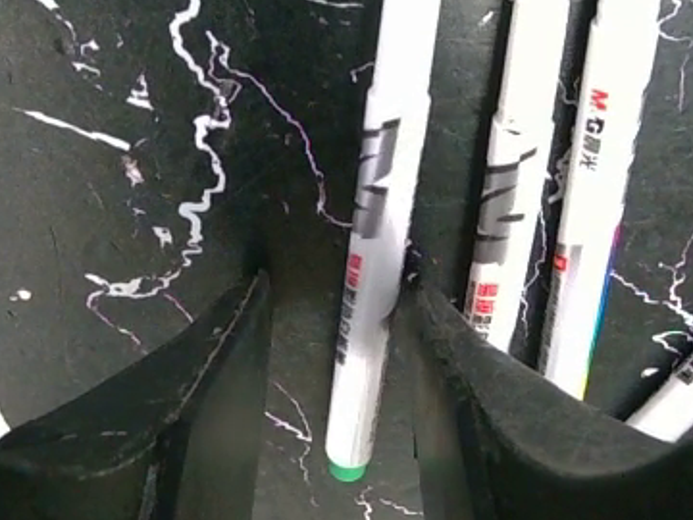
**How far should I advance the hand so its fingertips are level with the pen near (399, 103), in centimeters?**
0.7 cm.

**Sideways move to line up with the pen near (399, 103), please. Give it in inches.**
Right 0.4 in.

